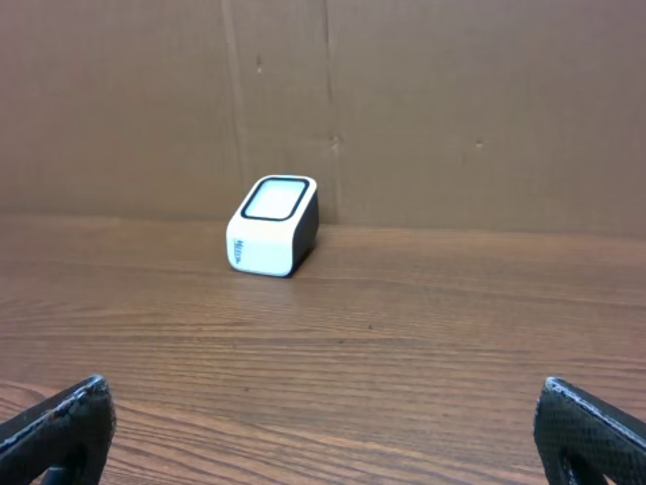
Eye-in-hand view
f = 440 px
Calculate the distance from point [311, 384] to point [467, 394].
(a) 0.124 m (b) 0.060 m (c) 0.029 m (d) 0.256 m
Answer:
a
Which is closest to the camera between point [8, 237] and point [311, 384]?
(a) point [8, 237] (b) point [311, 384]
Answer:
b
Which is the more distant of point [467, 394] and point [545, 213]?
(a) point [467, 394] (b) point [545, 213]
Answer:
b
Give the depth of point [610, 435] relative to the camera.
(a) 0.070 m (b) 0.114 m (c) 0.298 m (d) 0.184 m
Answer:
a
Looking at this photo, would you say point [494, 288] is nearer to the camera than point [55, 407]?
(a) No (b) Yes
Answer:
a
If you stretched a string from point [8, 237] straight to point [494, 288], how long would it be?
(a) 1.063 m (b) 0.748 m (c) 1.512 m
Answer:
b
